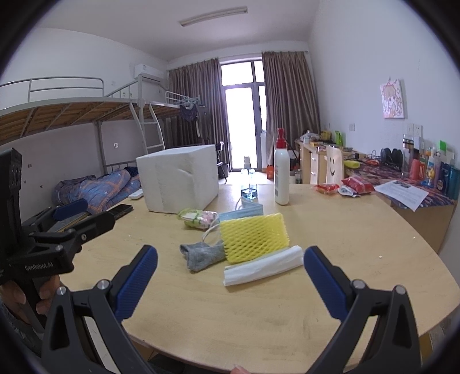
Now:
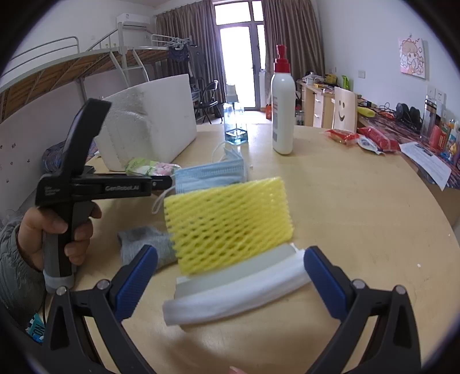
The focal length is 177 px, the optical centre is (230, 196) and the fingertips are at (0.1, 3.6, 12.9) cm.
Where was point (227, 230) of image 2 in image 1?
[254, 238]
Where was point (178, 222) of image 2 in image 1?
[229, 233]
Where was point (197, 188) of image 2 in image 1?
[237, 218]
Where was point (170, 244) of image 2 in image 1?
[220, 249]
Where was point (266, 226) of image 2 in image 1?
[274, 238]
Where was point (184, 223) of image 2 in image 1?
[232, 233]
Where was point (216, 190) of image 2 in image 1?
[248, 218]
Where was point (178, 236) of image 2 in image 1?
[228, 240]
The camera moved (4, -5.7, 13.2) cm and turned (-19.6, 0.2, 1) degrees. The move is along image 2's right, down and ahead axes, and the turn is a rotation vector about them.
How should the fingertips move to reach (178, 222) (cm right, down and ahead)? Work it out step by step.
Same point in image 1: (229, 233)
Lens distortion: small
Corrected for the turn = (229, 233) rotated by (19.6, -0.2, -1) degrees = (229, 172)
Shift in x = 229 - 178 = 51 px
Pixels from centre = 229 - 230 = -1 px
Depth = (focal length * move right - pixels from centre * move ahead) / shift = (177 * 4 - (-1) * 13.2) / 51 = (708 - (-13.2)) / 51 = 721.2 / 51 = 14.1 cm
Right of the camera ≈ -4.3 cm
Down from the camera ≈ 2.2 cm
From the fingertips = (right, down, depth) - fingertips = (-4.3, 2.2, 14.1) - (0.1, 3.6, 12.9) = (-4.4, -1.4, 1.2) cm
Between the fingers? no
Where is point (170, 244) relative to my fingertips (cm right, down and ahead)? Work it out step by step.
Same point in image 1: (220, 249)
Lens distortion: small
Corrected for the turn = (220, 249) rotated by (19.6, -0.2, -1) degrees = (220, 187)
Shift in y = 187 - 244 = -57 px
Pixels from centre = 187 - 196 = -9 px
Depth = (focal length * move down - pixels from centre * move ahead) / shift = (177 * (-5.7) - (-9) * 13.2) / (-57) = (-1008.9 - (-118.8)) / (-57) = -890.1 / (-57) = 15.6 cm
Right of the camera ≈ -5.7 cm
Down from the camera ≈ 4.6 cm
From the fingertips = (right, down, depth) - fingertips = (-5.7, 4.6, 15.6) - (0.1, 3.6, 12.9) = (-5.8, 1.0, 2.7) cm
Between the fingers? no
